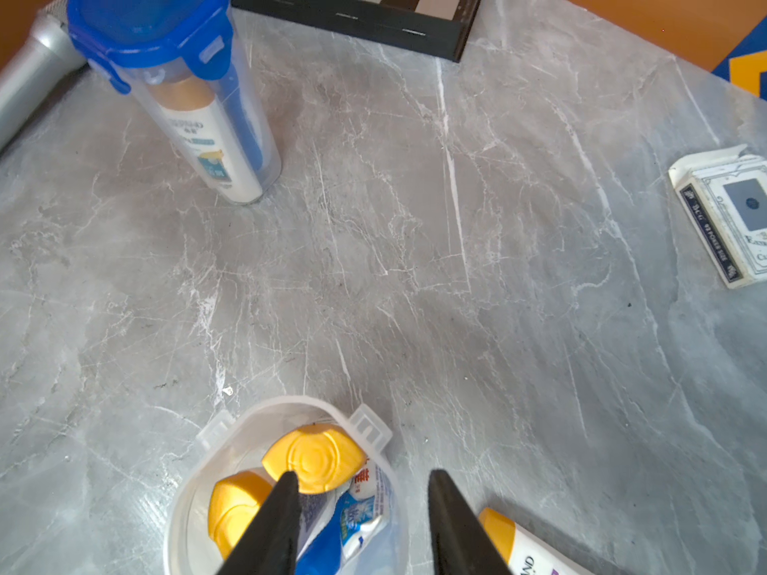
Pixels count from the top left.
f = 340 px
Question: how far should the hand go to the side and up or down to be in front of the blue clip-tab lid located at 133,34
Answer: 12.1 cm left; 12.2 cm up

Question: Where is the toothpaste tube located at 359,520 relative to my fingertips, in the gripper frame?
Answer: 0.3 cm left; 6.4 cm down; 3.1 cm forward

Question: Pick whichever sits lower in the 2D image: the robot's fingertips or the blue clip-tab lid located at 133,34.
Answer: the robot's fingertips

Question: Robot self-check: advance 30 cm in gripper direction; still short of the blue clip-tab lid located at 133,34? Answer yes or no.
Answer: no

